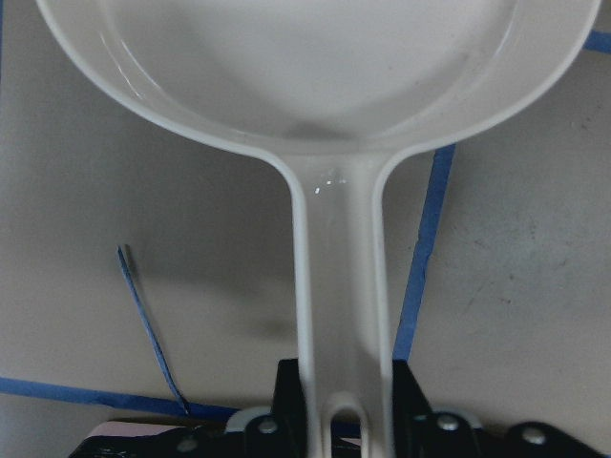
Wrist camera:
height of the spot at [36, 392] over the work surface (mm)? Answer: 0
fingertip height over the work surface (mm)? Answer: 95
